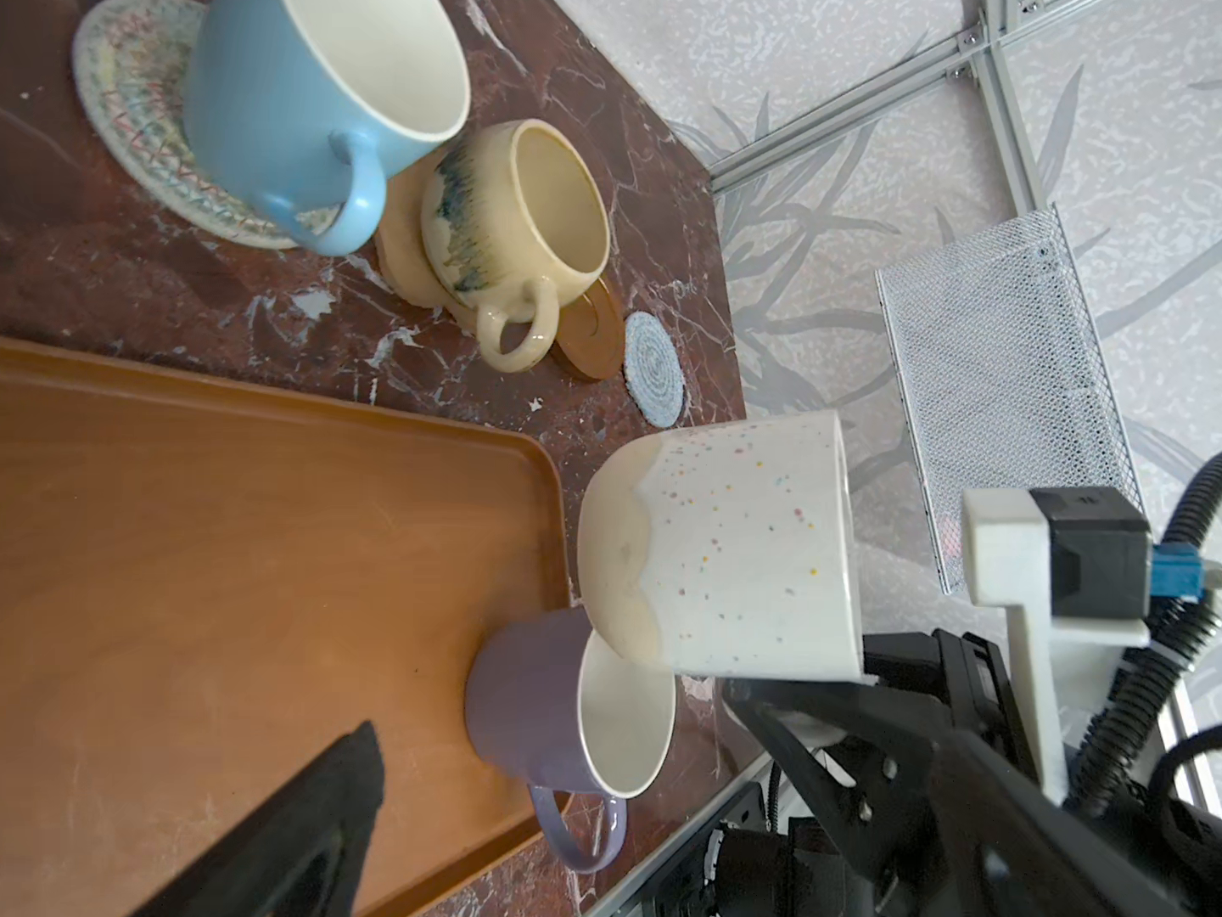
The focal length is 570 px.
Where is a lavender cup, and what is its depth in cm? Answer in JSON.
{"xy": [569, 714], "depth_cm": 26.3}
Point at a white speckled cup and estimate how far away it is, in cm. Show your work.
Pixel: (717, 565)
Edge pixels: (580, 570), (852, 543)
Apparent size = √((852 − 580)² + (570 − 543)²) = 273 px
Real size ≈ 9.4 cm
Depth = focal length × real size / apparent size = 570 × 9.4 / 273 = 19.6 cm
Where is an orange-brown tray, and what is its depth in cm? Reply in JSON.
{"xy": [162, 570], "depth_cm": 21.5}
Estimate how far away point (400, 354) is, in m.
0.33
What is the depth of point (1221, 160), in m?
0.59
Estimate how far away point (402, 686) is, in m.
0.28
